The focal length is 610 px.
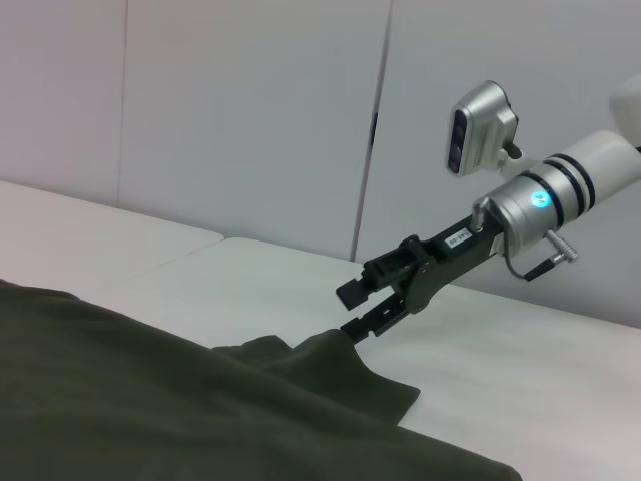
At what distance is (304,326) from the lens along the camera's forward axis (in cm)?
60.3

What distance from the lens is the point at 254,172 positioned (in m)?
0.87

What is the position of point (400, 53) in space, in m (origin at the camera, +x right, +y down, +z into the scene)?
(0.108, -0.239, 0.766)

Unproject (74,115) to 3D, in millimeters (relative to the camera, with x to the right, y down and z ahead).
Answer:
(-370, -200, 953)

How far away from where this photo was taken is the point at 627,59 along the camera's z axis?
684mm

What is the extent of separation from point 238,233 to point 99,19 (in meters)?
0.37

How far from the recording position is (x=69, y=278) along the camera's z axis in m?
0.64

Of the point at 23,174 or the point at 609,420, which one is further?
the point at 23,174

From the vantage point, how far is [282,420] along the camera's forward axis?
421 millimetres

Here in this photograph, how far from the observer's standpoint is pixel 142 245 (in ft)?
2.59

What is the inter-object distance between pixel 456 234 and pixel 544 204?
0.08m

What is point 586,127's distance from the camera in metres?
0.72

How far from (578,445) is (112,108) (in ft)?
2.54

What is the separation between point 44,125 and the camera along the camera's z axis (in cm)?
97.3

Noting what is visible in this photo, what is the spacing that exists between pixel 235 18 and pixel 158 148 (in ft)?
0.74

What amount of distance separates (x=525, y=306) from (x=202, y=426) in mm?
493

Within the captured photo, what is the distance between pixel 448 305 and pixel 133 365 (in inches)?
15.33

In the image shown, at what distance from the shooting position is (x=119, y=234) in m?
0.82

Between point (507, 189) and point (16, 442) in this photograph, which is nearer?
point (16, 442)

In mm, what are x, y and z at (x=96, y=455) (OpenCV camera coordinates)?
(-128, 124, 362)

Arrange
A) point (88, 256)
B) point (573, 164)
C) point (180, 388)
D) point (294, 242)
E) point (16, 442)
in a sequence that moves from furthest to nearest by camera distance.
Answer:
point (294, 242)
point (88, 256)
point (573, 164)
point (180, 388)
point (16, 442)

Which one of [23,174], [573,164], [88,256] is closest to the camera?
[573,164]

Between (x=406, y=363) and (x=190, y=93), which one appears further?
(x=190, y=93)
